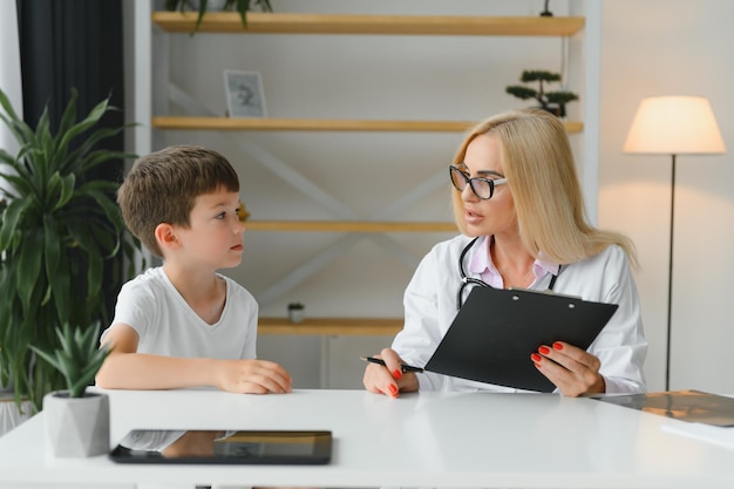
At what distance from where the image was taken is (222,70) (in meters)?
3.87

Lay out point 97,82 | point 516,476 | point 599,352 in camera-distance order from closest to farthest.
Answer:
point 516,476 < point 599,352 < point 97,82

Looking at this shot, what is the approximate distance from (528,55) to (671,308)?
1.17 meters

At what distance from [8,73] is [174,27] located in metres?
0.72

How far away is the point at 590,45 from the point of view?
341 centimetres

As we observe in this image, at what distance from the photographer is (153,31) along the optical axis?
11.7ft

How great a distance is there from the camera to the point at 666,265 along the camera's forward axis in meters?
4.06

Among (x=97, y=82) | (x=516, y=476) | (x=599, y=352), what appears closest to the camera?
(x=516, y=476)

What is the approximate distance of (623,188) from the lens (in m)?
4.02

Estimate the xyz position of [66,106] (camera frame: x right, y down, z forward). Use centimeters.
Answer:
(-101, -46, 328)

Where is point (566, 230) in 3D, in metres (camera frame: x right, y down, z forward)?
(0.38, -0.03, 1.84)

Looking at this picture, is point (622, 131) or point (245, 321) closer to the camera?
point (245, 321)

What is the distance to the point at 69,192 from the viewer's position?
2.69 meters

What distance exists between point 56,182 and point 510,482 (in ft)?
6.50

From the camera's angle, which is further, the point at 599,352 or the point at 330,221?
the point at 330,221

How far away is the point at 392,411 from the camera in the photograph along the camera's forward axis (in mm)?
1457

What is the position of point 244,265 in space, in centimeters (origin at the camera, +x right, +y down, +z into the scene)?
(-49, 8, 394)

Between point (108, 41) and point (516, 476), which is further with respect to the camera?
point (108, 41)

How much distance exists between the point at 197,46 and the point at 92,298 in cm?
142

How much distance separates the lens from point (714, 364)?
161 inches

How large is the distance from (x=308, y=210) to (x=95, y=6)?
1112 millimetres

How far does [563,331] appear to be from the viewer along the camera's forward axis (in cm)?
154

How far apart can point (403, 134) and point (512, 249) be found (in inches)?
79.9
